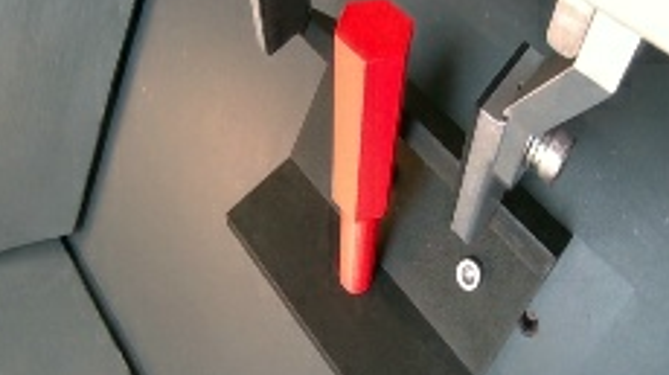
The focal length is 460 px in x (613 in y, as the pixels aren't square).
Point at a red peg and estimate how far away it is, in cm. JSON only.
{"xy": [373, 36], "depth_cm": 12.2}
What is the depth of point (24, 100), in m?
0.31
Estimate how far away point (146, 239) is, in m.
0.31
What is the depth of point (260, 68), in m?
0.25
